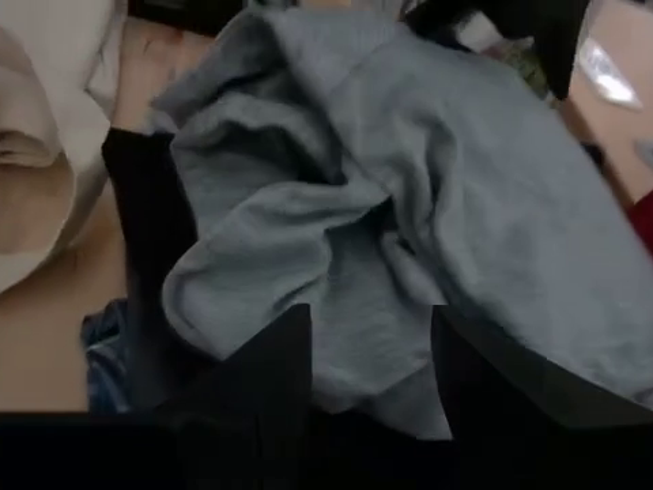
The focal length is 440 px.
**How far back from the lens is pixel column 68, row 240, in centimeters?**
I'd say 25.9 centimeters.

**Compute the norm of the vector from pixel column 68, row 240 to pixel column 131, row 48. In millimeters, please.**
About 222 millimeters apart.

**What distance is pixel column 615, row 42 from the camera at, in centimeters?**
It's 76.2 centimeters away.

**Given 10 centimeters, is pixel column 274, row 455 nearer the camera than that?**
yes

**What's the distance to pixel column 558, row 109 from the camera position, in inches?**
22.9 inches from the camera.

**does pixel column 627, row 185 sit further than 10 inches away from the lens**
yes

